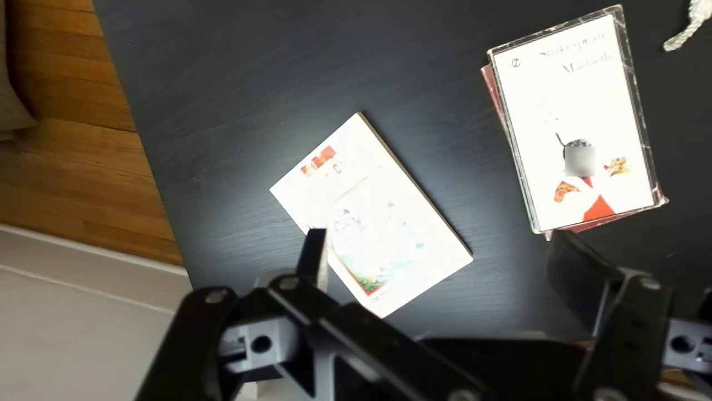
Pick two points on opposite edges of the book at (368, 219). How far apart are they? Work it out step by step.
Physical size ≈ 19.5 cm
Endpoints: (314, 150), (425, 291)
Size in the image = √((425 − 314)² + (291 − 150)²) = 179 px
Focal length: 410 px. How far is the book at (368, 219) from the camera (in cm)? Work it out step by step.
Distance from the camera = focal length × physical size ÷ size in the image = 410 × 19.5 ÷ 179 = 44.7 cm
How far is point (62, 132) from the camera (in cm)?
111.1
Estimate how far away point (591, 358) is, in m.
0.078
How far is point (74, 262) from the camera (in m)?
0.985
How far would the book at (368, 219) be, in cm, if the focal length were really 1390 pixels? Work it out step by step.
Distance from the camera = focal length × physical size ÷ size in the image = 1390 × 19.5 ÷ 179 = 151.4 cm
